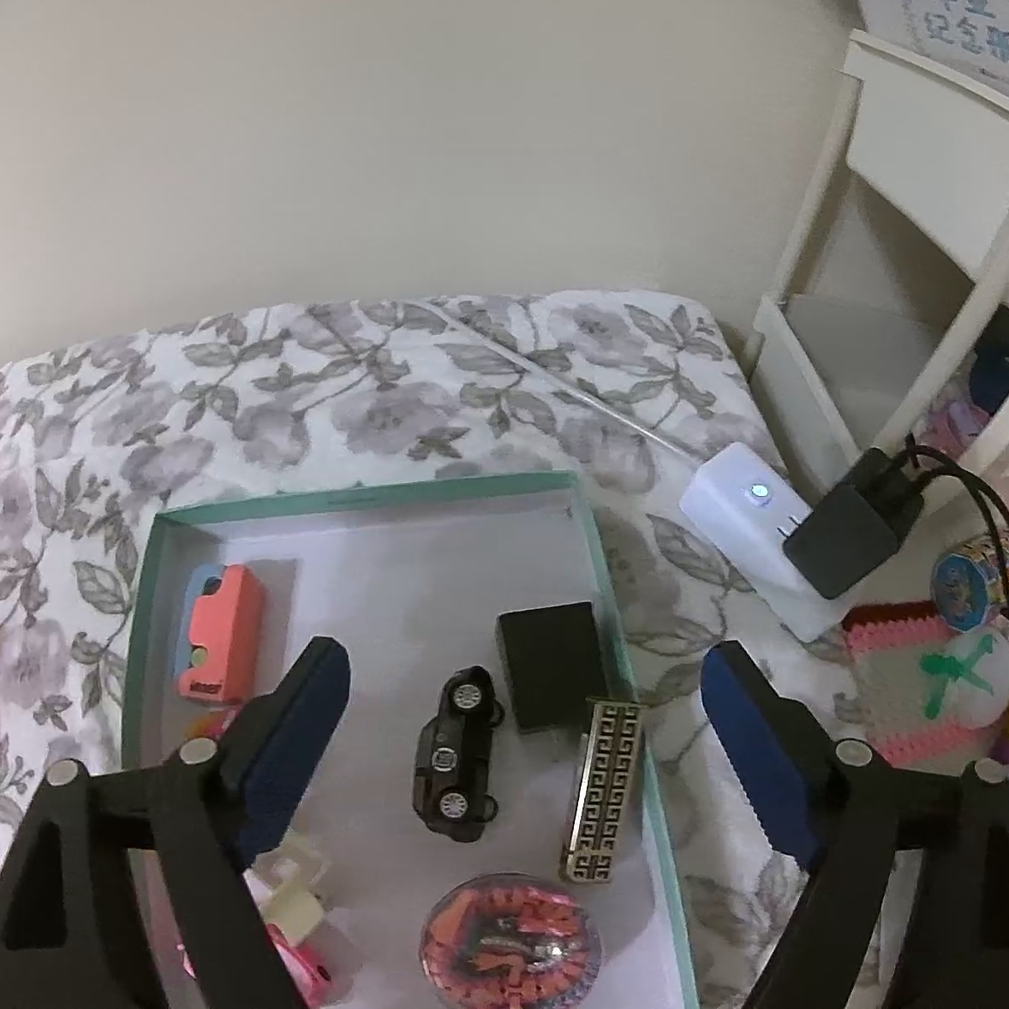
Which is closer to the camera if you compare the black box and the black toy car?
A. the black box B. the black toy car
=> B.
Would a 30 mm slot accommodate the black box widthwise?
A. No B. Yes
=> A.
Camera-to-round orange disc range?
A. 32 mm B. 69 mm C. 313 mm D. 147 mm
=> D.
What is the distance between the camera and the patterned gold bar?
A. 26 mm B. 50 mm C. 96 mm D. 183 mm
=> D.
